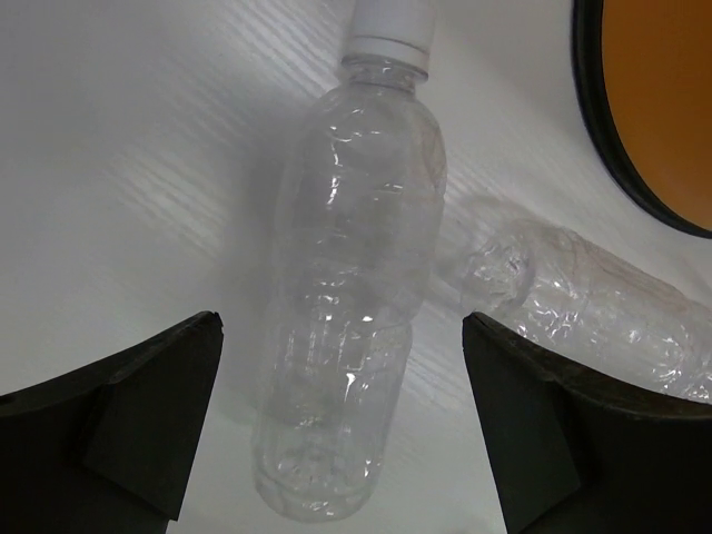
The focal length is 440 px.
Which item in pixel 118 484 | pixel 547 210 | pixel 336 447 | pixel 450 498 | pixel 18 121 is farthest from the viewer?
pixel 450 498

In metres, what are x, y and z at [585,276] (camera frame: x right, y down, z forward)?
(0.099, 0.001, 0.189)

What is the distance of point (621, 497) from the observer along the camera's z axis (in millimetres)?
65

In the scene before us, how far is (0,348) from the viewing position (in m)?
0.21

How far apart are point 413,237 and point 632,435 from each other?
159 millimetres

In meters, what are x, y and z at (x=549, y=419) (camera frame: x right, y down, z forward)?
(0.038, 0.029, 0.086)

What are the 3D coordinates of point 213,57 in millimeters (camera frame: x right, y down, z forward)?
(-61, -89, 179)

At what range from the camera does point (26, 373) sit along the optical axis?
213 mm

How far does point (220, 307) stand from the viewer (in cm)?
21.4

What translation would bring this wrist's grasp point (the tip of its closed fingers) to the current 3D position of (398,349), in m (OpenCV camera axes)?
(0.027, 0.025, 0.083)

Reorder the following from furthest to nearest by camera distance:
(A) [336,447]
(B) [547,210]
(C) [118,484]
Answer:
(A) [336,447]
(B) [547,210]
(C) [118,484]

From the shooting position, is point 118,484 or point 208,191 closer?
point 118,484

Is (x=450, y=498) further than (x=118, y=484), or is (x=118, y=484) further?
(x=450, y=498)

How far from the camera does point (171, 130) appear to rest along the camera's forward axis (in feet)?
0.61

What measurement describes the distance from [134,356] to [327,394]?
14.7 centimetres

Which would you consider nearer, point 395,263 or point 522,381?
point 522,381

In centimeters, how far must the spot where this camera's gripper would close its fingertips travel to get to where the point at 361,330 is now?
7.9

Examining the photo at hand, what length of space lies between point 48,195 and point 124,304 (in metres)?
0.06

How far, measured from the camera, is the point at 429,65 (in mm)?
190

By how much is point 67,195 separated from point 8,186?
0.077 ft

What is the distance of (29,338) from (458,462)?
0.24 m

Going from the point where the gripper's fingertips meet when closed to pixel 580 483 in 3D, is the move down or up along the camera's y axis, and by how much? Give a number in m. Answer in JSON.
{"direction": "down", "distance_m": 0.020}

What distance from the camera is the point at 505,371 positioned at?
110mm

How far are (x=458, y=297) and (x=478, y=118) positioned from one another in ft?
0.29

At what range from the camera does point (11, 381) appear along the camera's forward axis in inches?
8.40

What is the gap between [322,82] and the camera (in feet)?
0.61

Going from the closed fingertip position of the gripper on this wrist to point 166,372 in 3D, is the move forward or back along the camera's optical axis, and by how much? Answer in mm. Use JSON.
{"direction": "back", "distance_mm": 41}
